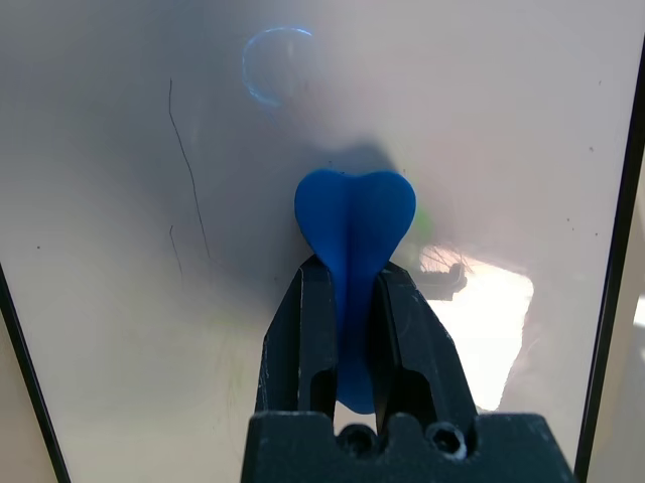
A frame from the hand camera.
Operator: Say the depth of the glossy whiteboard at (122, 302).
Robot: ~13.9 centimetres
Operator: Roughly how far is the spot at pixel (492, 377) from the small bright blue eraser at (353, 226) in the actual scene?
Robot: ~8.9 centimetres
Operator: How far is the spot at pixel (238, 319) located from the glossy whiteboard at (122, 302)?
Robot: ~4.1 centimetres
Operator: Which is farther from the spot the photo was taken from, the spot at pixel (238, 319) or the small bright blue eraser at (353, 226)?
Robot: The spot at pixel (238, 319)
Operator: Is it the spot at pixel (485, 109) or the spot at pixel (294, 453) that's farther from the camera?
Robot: The spot at pixel (485, 109)
